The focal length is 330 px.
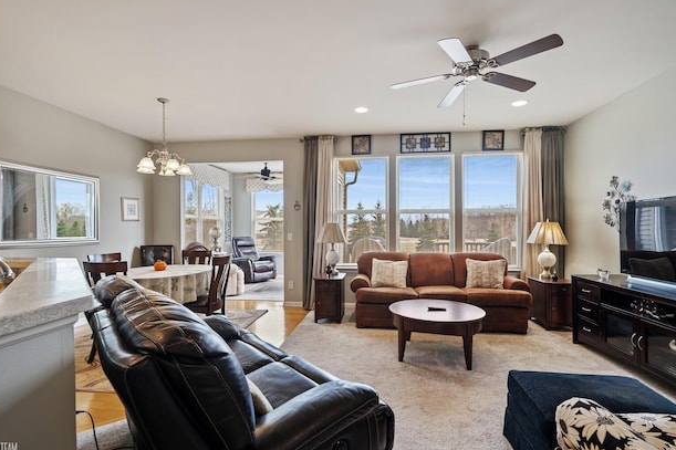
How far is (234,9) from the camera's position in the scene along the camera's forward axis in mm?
2199

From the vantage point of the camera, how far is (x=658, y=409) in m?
1.50

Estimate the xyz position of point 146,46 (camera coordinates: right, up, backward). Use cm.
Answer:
(-152, 142, -264)

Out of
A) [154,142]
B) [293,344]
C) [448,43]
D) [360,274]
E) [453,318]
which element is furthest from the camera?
[154,142]

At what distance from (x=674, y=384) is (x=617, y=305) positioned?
2.49 feet

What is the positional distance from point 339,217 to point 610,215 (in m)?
3.51

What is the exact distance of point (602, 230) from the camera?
3.97 metres

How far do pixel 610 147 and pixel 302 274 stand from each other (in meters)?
4.32

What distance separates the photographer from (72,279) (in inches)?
49.8

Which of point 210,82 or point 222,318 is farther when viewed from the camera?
point 210,82

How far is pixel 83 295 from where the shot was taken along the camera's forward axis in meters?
0.96

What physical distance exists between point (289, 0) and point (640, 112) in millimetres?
3619

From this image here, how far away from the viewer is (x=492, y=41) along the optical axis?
260 cm

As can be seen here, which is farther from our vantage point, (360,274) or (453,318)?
(360,274)

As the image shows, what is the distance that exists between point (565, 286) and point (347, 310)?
2.85m

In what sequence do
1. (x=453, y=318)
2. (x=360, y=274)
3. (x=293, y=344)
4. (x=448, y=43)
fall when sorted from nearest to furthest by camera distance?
(x=448, y=43) → (x=453, y=318) → (x=293, y=344) → (x=360, y=274)

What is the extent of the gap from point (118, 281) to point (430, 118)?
404 centimetres

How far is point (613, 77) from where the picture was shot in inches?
126

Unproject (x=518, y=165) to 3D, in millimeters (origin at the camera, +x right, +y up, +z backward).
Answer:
(2733, 905, -4991)

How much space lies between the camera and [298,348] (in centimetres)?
345

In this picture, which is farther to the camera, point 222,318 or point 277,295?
point 277,295

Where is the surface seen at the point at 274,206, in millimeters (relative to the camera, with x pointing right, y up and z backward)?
(-1669, 498, -8760)

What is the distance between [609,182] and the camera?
3.84 m
